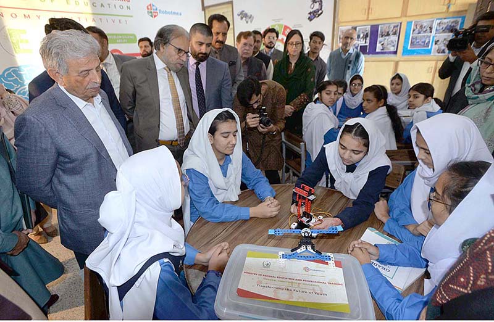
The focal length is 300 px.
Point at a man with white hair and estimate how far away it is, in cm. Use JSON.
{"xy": [70, 140], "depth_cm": 126.2}
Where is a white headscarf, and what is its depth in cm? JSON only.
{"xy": [139, 226], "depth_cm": 102.6}
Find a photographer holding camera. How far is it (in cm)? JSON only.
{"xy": [262, 124], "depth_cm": 235.1}
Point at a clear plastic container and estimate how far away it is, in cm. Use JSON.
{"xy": [288, 311], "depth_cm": 87.0}
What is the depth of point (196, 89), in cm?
238.3
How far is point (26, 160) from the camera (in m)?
1.230
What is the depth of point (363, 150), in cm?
161.0
